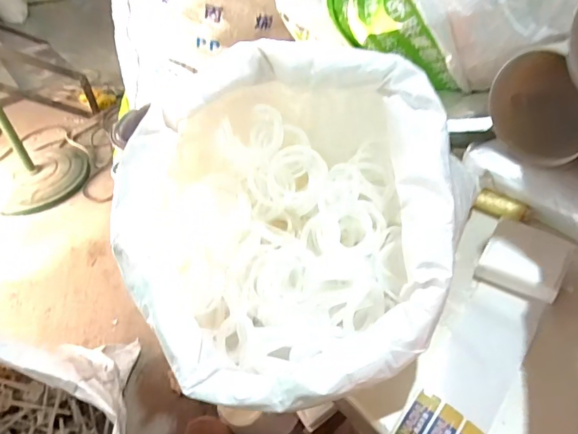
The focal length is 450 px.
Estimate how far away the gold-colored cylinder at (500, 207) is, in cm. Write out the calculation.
Edge pixels: (476, 197), (525, 216)
Physical size ≈ 7.5 cm
Size in pixels = √((525 - 476)² + (216 - 197)²) = 53 px
Depth = focal length · physical size / size in pixels = 450 · 7.5 / 53 = 63.7 cm
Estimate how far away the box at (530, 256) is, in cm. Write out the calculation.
Edge pixels: (485, 246), (564, 275)
Physical size ≈ 10.7 cm
Size in pixels = √((564 - 485)² + (275 - 246)²) = 84 px
Depth = focal length · physical size / size in pixels = 450 · 10.7 / 84 = 57.3 cm
